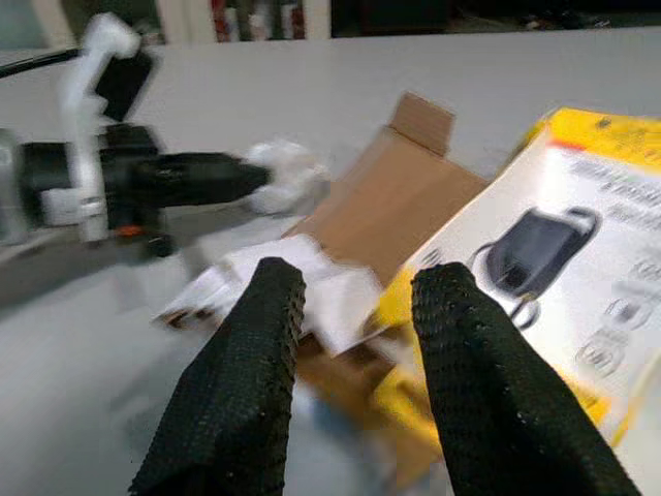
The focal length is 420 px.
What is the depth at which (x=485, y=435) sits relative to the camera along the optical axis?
0.06 metres

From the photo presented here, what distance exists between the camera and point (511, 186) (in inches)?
7.64

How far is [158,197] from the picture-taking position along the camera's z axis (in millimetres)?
226

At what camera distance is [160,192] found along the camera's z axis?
225mm

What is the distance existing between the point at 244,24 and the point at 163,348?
1.09m

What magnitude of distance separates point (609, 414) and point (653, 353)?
2.8cm

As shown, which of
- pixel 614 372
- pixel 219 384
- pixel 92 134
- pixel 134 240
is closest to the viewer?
pixel 219 384

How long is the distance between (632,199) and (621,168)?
0.073 feet

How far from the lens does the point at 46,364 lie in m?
0.20

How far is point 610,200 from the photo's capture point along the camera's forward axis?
0.20 meters

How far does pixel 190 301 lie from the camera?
16.6cm

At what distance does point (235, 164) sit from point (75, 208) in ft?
0.28

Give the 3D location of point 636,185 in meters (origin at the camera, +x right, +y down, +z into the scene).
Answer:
(0.146, -0.029, 0.198)

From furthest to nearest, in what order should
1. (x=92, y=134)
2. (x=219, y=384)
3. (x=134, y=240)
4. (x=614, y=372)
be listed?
(x=134, y=240)
(x=92, y=134)
(x=614, y=372)
(x=219, y=384)

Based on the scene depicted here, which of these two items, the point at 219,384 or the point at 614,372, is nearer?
the point at 219,384

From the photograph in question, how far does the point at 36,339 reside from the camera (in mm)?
210

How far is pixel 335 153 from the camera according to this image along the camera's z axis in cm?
35.2

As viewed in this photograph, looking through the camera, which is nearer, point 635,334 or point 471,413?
point 471,413

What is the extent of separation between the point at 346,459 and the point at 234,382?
0.381ft

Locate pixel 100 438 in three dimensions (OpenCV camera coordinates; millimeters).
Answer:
(-92, 77, 170)

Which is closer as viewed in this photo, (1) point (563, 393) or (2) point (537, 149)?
(1) point (563, 393)

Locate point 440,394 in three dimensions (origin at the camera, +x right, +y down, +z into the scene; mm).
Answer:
(22, 29, 82)

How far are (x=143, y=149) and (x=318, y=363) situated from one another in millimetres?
149
